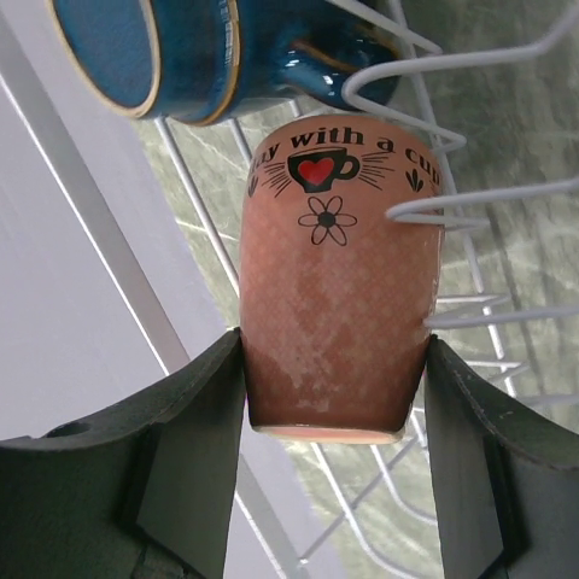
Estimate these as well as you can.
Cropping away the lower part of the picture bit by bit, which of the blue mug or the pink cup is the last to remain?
the blue mug

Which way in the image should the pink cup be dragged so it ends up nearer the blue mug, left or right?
left

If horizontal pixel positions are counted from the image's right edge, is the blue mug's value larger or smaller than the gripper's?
larger

